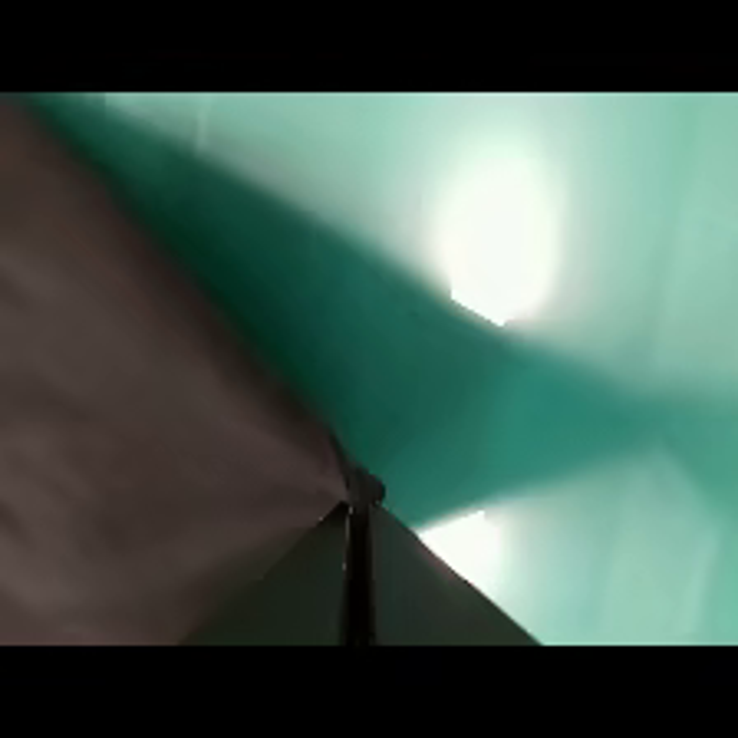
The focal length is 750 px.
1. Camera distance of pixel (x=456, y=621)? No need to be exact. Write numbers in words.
Eleven centimetres
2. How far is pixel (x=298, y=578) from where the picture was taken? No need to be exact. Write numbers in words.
Thirteen centimetres
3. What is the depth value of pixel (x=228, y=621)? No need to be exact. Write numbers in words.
Eleven centimetres
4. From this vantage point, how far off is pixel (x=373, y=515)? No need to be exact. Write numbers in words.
Sixteen centimetres
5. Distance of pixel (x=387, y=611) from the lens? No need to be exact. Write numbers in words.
Twelve centimetres
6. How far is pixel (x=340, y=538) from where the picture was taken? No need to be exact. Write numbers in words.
Fourteen centimetres
